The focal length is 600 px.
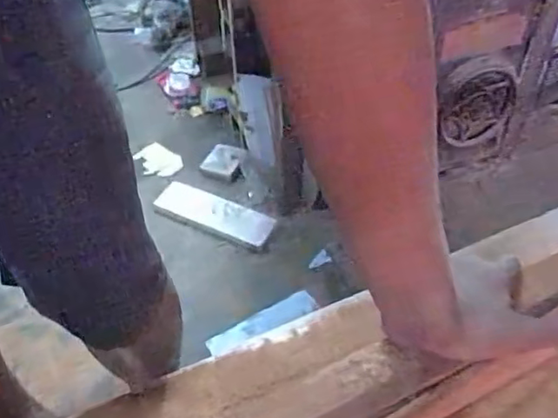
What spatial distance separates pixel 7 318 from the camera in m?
0.999

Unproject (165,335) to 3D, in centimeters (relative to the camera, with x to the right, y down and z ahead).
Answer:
(-11.8, 13.1, 61.7)

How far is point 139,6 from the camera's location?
1641 mm

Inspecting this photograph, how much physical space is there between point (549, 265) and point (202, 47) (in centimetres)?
98.8

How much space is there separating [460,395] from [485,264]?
104 mm

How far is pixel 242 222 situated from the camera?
3.682ft

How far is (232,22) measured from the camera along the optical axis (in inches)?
42.53

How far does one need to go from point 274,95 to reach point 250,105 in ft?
0.288

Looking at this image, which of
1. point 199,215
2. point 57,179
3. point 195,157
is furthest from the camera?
point 195,157

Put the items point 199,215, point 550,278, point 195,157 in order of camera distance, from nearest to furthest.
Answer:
point 550,278 < point 199,215 < point 195,157

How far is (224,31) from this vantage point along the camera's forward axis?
3.638 feet

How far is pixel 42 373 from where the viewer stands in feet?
3.166

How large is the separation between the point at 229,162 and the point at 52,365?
0.511 meters

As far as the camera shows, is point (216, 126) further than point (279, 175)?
Yes

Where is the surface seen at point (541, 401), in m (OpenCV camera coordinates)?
(0.245, 0.179, 0.558)

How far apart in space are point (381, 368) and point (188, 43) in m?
1.198

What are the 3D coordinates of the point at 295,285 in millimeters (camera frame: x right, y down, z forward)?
(30, 136, 1060)

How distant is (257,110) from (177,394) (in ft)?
1.965

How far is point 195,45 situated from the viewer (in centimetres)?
146.2

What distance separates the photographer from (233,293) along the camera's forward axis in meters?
1.069

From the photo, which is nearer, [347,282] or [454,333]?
[454,333]

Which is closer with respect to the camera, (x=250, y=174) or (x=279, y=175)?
(x=279, y=175)

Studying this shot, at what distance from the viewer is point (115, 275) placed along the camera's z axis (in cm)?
50.4
